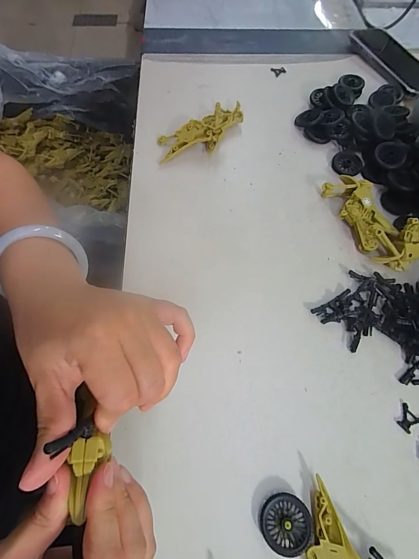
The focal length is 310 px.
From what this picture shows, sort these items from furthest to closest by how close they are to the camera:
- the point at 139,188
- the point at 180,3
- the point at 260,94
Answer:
1. the point at 180,3
2. the point at 260,94
3. the point at 139,188

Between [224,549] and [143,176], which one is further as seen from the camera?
[143,176]

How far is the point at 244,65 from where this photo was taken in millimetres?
485

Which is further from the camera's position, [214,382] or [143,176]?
[143,176]

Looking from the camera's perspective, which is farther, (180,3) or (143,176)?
(180,3)

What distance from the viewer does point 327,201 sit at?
37.6cm

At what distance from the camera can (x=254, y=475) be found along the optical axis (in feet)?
0.853

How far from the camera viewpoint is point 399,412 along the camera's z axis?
0.282m

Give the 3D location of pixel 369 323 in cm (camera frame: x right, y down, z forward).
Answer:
(16.1, 4.4, 31.1)

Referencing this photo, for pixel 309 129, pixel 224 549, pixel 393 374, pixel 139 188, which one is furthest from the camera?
pixel 309 129

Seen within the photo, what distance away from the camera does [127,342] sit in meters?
0.161

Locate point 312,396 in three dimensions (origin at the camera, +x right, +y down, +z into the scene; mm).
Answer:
(94, 107, 287)

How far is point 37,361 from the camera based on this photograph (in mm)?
161

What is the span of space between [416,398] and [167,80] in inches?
20.36

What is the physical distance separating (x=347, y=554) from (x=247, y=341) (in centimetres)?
17.1

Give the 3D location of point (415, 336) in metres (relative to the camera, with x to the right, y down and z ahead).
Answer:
(0.189, 0.052, 0.287)

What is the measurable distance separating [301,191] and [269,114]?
0.489ft

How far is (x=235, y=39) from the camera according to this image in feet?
1.677

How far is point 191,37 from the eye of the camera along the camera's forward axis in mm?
508

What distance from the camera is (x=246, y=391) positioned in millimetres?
288

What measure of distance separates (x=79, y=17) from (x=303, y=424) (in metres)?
2.687

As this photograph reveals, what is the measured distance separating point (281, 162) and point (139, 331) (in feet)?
1.073

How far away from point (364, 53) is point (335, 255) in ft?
1.263
